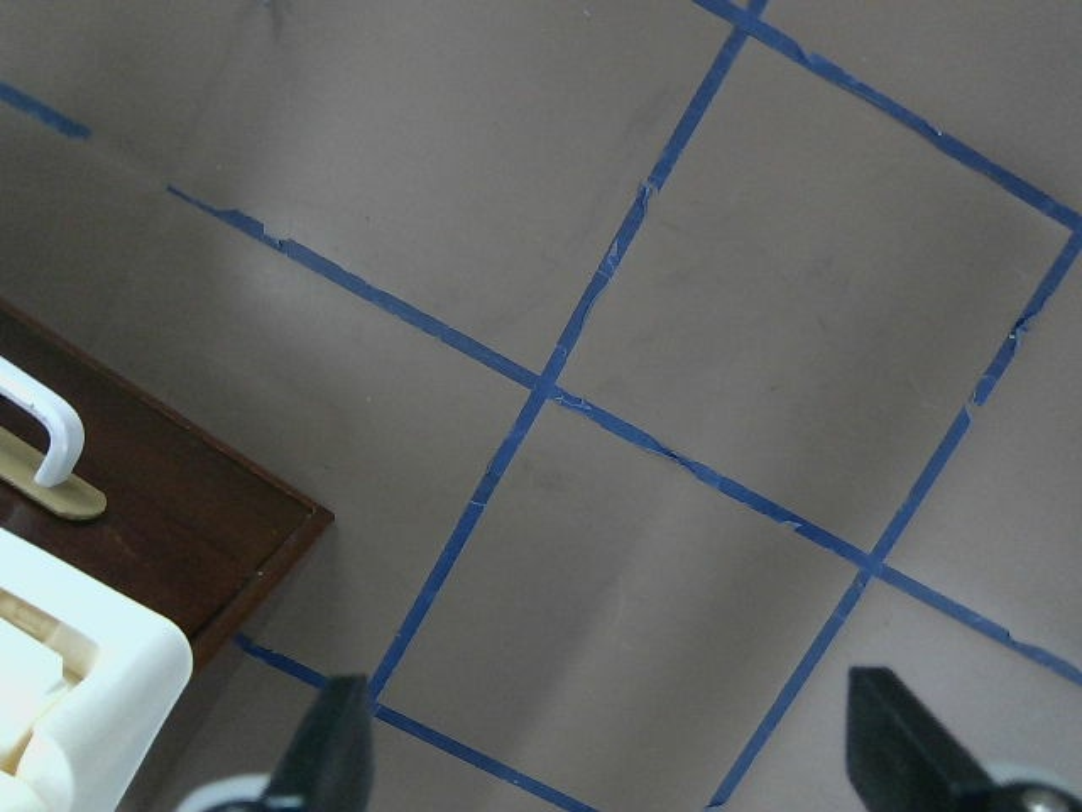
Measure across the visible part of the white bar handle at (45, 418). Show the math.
Physical size ~ 4.5 cm
Edge pixels: (28, 374), (68, 476)
Apparent size = sqrt((68 - 28)**2 + (476 - 374)**2) = 110 px
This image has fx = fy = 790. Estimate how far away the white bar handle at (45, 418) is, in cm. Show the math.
Distance from the camera = focal length * physical size / apparent size = 790 * 4.5 / 110 = 32.3 cm
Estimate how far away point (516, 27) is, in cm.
44.4
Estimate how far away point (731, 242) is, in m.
0.465
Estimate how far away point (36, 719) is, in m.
0.212
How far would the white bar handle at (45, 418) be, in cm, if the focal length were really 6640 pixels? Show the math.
Distance from the camera = focal length * physical size / apparent size = 6640 * 4.5 / 110 = 271.6 cm
